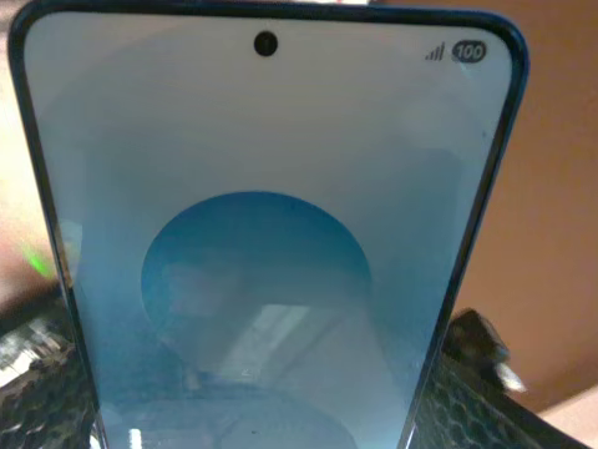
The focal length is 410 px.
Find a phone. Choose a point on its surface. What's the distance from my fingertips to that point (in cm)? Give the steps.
Where the fingertips would meet: pixel (258, 368), depth ≈ 9.5 cm
Phone: pixel (268, 139), depth ≈ 6.6 cm
Ahead = object depth − fingertip depth = 6.6 − 9.5 = -2.9 cm
Right of the fingertips ≈ 0.2 cm
Down from the fingertips ≈ -4.8 cm
Distance = √(ahead² + right² + down²) = √((-2.9)² + 0.2² + (-4.8)²) = 5.6 cm
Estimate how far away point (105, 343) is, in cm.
8.5
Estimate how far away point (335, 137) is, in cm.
6.6
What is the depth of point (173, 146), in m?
0.067
